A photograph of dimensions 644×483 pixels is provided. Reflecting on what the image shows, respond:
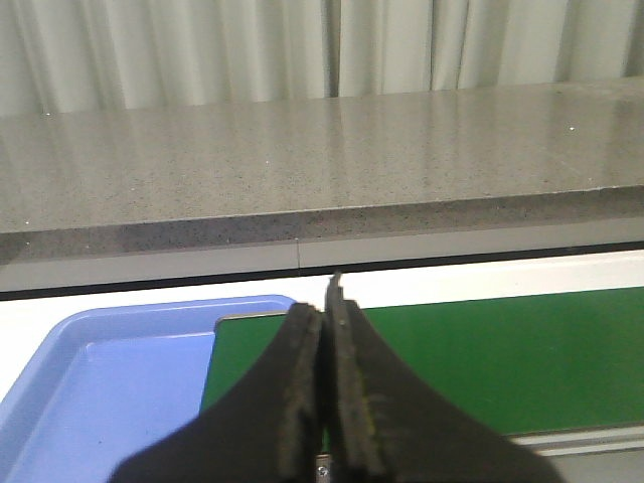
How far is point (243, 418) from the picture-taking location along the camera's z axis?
0.230 ft

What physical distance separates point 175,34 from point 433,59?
0.58 meters

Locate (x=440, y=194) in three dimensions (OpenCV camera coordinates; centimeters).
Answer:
(14.7, -3.1, 61.9)

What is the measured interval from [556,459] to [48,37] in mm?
1176

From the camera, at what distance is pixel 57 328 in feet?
1.69

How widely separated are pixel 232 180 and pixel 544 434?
0.50 meters

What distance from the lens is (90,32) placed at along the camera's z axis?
110.1 centimetres

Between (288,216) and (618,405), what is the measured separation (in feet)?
1.24

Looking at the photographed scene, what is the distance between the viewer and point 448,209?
1.988ft

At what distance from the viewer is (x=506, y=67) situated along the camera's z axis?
1.20m

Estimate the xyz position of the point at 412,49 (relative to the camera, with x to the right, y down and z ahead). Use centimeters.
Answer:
(20.3, -38.5, 112.7)

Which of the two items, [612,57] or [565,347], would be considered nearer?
[565,347]

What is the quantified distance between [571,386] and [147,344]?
1.327ft

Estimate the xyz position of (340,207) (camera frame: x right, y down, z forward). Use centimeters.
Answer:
(2.2, -1.4, 60.2)

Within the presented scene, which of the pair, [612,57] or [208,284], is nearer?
[208,284]

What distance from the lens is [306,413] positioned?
0.258 feet

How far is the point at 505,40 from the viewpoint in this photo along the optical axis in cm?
117.6

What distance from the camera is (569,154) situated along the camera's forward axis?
0.72 m

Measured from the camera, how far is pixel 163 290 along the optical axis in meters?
0.63

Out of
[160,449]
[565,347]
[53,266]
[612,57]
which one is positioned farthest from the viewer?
[612,57]

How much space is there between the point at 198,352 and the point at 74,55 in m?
0.89

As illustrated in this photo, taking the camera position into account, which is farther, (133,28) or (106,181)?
(133,28)

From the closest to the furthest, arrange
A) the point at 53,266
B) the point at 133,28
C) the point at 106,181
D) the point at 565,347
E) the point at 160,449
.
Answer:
the point at 160,449 → the point at 565,347 → the point at 53,266 → the point at 106,181 → the point at 133,28
